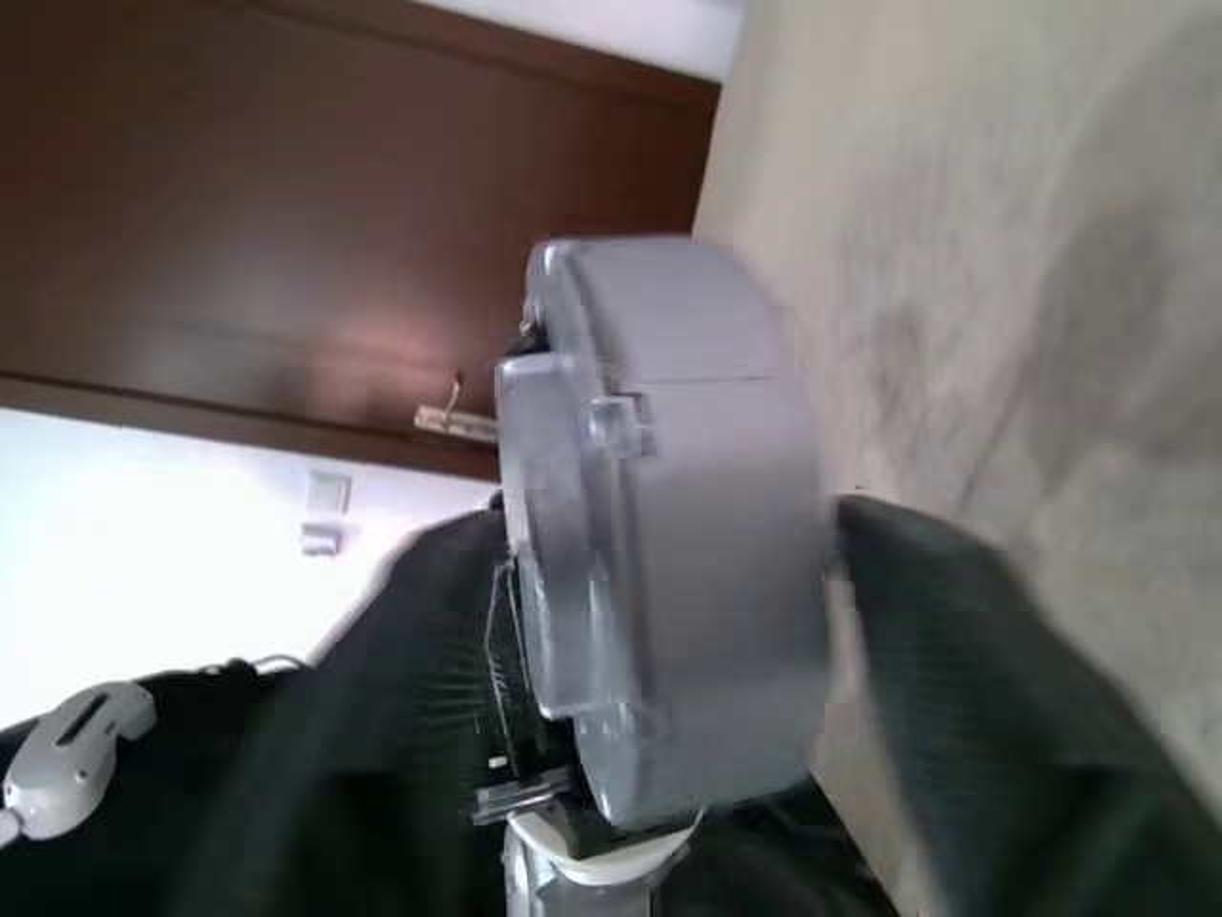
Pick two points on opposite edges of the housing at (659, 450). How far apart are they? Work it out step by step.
Physical size ≈ 8.5 cm
Edge pixels: (630, 237), (708, 805)
Size in the image = √((708 − 630)² + (805 − 237)²) = 573 px
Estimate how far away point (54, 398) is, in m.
1.147
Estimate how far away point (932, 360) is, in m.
0.288
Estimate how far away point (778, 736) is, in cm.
10.0
